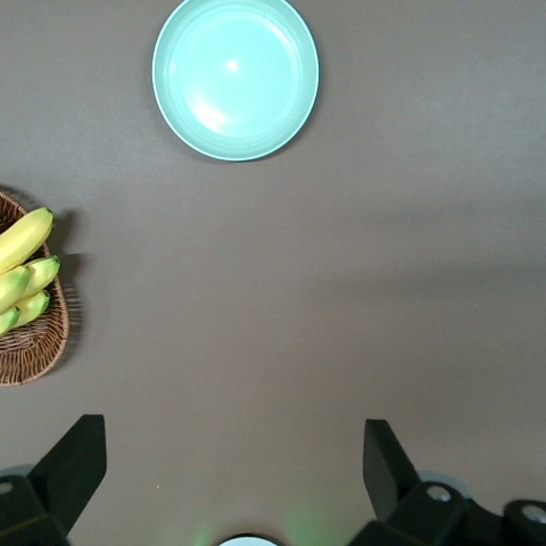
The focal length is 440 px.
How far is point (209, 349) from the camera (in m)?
0.625
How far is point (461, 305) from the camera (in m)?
0.610
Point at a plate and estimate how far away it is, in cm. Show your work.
Location: (234, 61)
Opposite edges: (152, 80), (317, 80)
Size in the image = 317 - 152 = 165 px
True size ≈ 19.7 cm
Distance = focal length * true size / size in the image = 440 * 19.7 / 165 = 52.5 cm
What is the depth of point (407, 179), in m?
0.573
